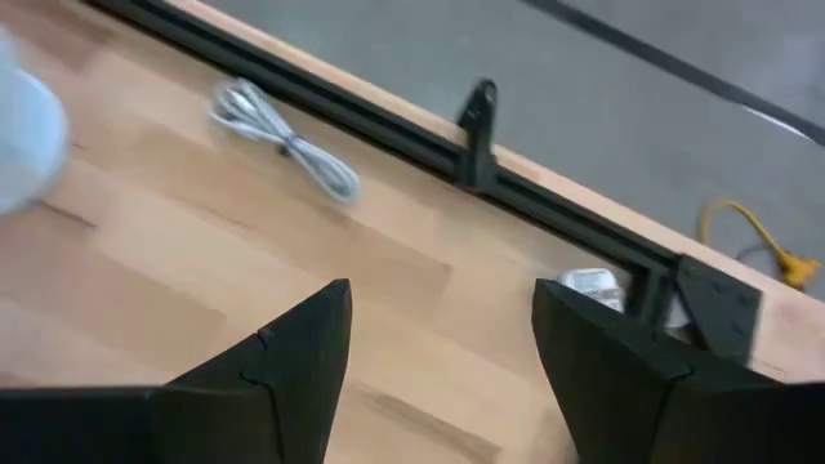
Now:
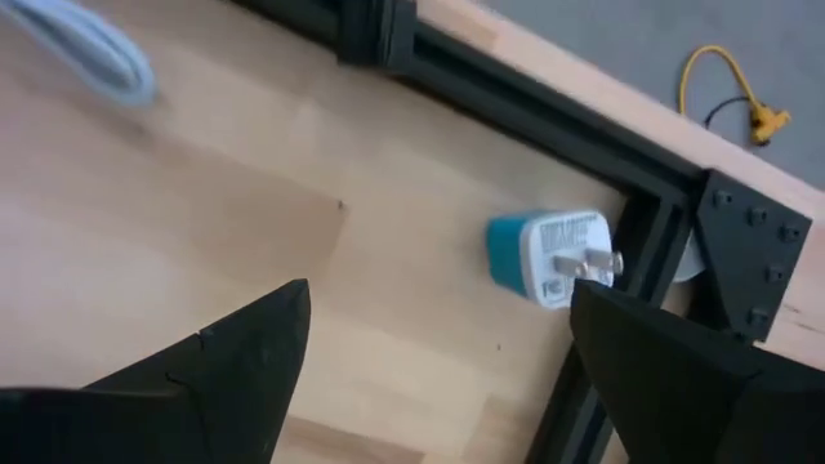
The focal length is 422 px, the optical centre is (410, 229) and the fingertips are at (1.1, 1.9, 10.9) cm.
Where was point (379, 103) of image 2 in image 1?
[474, 210]
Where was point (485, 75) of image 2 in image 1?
[536, 194]
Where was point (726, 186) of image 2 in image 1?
[694, 264]
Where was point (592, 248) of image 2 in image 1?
[602, 289]
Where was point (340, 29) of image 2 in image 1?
[456, 169]
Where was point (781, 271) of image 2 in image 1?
[744, 324]
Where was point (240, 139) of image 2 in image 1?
[394, 226]
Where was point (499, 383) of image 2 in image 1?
[543, 395]
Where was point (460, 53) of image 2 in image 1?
[521, 183]
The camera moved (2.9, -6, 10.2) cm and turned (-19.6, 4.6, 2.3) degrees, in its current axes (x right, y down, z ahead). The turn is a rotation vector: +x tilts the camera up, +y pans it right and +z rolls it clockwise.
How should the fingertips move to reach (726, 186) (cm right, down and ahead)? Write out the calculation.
Match in image 1: (694, 264)
Lens distortion: small
Corrected for the turn = (694, 264) rotated by (19.6, -4.6, -2.3) degrees = (654, 108)
Parallax in y = 108 − 186 = -78 px
Pixels from centre = 108 − 229 = -121 px
Depth = (focal length × move down − pixels from centre × move ahead) ÷ parallax = (422 × (-6) − (-121) × 10.2) ÷ (-78) = (-2532 − (-1234.2)) ÷ (-78) = -1297.8 ÷ (-78) = 16.6 cm
Right of the camera ≈ 12.6 cm
Down from the camera ≈ -1.7 cm
Offset = (right, down, depth) − fingertips = (12.6, -1.7, 16.6) − (1.1, 1.9, 10.9) = (11.5, -3.6, 5.7) cm
Between the fingers? no
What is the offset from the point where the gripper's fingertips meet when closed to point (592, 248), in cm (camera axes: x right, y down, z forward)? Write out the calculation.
Match in image 1: (602, 289)
Lens distortion: small
Corrected for the turn = (602, 289) rotated by (19.6, -4.6, -2.3) degrees = (564, 136)
Parallax in y = 136 − 248 = -112 px
Pixels from centre = 136 − 229 = -93 px
Depth = (focal length × move down − pixels from centre × move ahead) ÷ parallax = (422 × (-6) − (-93) × 10.2) ÷ (-112) = (-2532 − (-948.6)) ÷ (-112) = -1583.4 ÷ (-112) = 14.1 cm
Right of the camera = (x − centre x) × depth ÷ focal length = (592 − 410) × 14.1 ÷ 422 = 6.1 cm
Down from the camera = (y − centre y) × depth ÷ focal length = (248 − 229) × 14.1 ÷ 422 = 0.6 cm
Offset = (right, down, depth) − fingertips = (6.1, 0.6, 14.1) − (1.1, 1.9, 10.9) = (5.0, -1.3, 3.2) cm
Between the fingers? no
